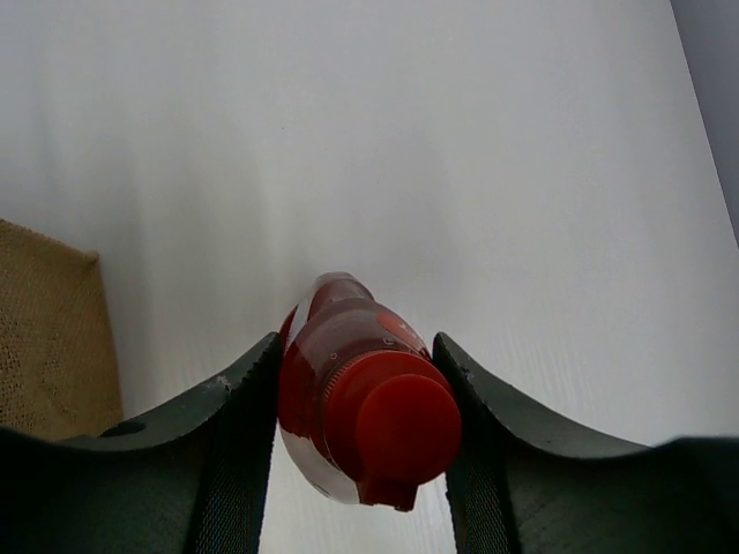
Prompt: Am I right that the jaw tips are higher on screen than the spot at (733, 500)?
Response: Yes.

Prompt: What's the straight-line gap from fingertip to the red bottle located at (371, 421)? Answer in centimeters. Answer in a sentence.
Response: The distance separating the red bottle located at (371, 421) from the fingertips is 6.0 centimeters.

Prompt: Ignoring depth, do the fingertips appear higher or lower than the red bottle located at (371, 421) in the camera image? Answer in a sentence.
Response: In the camera image, the fingertips appear higher than the red bottle located at (371, 421).

